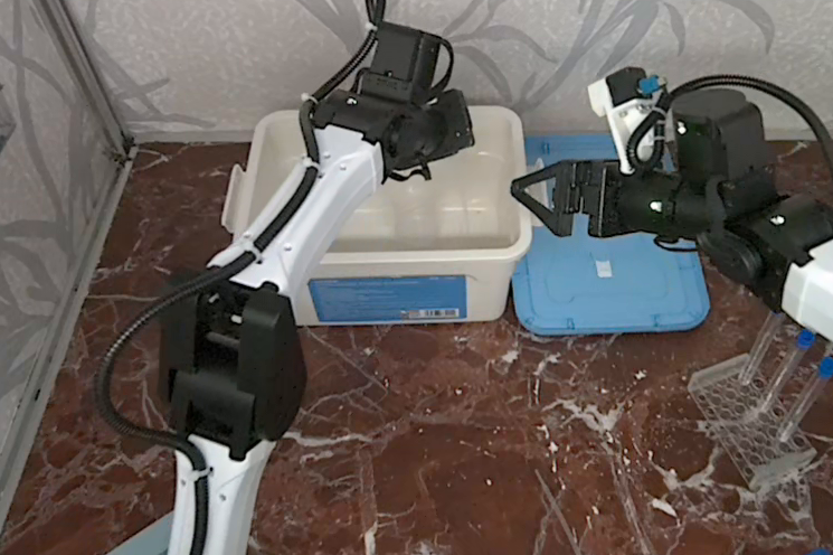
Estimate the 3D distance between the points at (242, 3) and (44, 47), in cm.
26.7
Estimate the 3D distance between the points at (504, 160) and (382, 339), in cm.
27.1
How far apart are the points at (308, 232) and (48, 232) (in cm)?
64.8
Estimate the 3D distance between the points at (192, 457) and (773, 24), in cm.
92.9
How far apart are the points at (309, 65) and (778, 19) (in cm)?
66.1
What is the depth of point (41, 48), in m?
1.084
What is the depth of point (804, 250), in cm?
57.8
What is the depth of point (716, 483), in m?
0.904
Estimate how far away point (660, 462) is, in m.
0.919
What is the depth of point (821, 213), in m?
0.605
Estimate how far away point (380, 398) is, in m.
0.969
